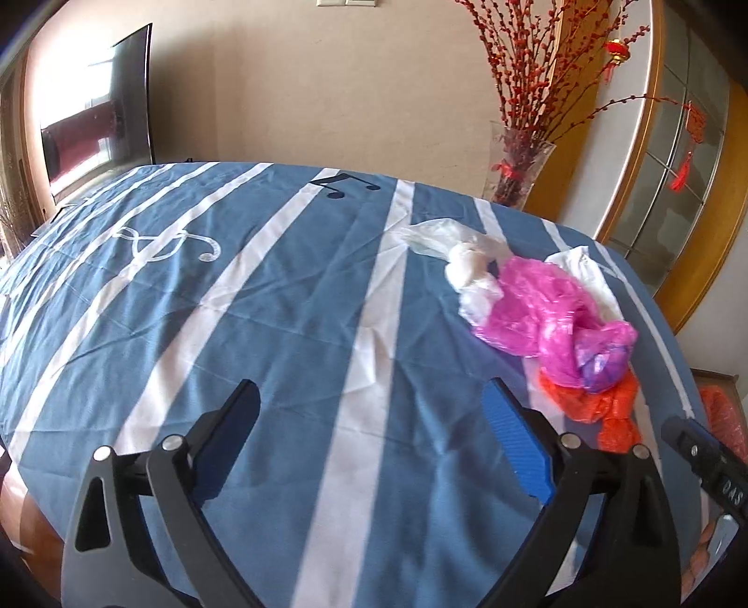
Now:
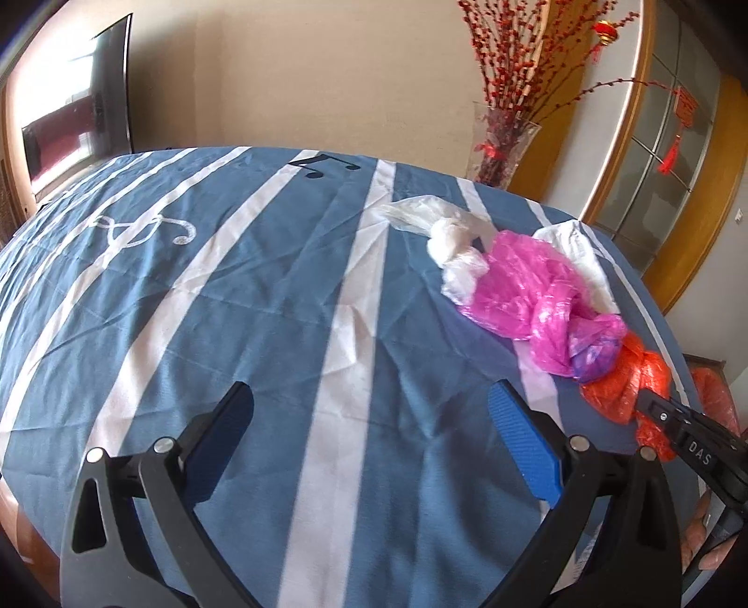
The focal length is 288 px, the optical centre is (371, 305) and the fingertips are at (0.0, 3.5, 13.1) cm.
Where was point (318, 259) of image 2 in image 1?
[340, 281]
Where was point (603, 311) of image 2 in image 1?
[611, 322]
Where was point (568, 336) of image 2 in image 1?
[574, 348]
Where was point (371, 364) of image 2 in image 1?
[389, 384]
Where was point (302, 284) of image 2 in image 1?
[325, 306]
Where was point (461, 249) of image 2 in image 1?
[478, 275]
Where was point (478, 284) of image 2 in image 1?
[493, 308]
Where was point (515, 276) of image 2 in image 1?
[525, 298]
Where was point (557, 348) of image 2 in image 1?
[563, 361]
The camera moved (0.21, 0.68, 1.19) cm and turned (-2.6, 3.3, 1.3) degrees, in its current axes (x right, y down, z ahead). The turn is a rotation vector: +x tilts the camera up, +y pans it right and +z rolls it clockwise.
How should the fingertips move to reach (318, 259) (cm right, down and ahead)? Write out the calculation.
Same point in image 1: (340, 281)
Lens distortion: small
Corrected for the turn = (340, 281) rotated by (2.6, -3.3, -1.3) degrees = (322, 268)
Disparity in y = 268 − 259 = 9 px, too small to triangulate
Depth ≈ 22.4 cm
Right of the camera ≈ -4.3 cm
Down from the camera ≈ -3.7 cm
From the fingertips = (right, down, depth) − fingertips = (-4.3, -3.7, 22.4) − (0.0, 3.5, 13.1) = (-4.3, -7.2, 9.3) cm
Between the fingers? no
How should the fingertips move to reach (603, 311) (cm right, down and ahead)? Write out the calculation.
Same point in image 1: (611, 322)
Lens distortion: too large to triangulate
Depth ≈ 21.6 cm
Right of the camera ≈ 23.0 cm
Down from the camera ≈ 0.6 cm
From the fingertips = (right, down, depth) − fingertips = (23.0, 0.6, 21.6) − (0.0, 3.5, 13.1) = (23.0, -2.9, 8.5) cm
Between the fingers? no
